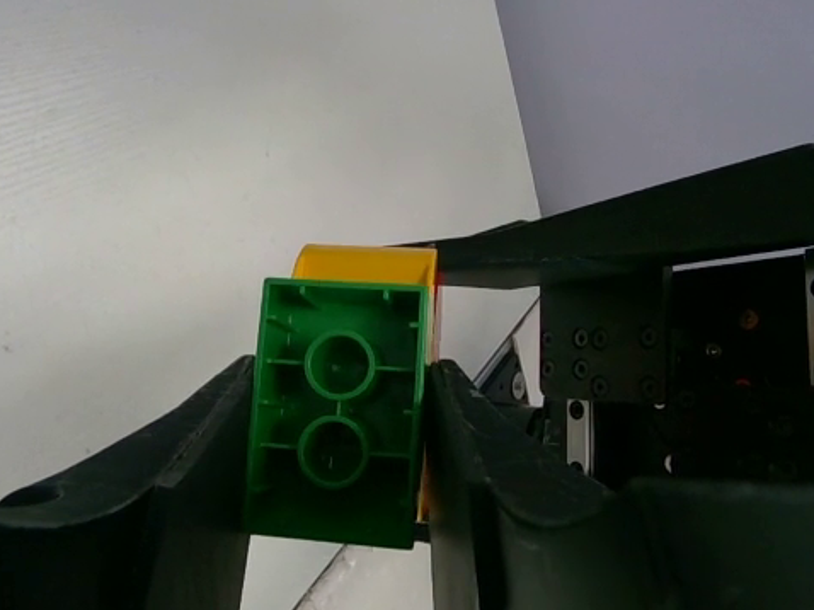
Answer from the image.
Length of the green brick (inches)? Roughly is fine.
2
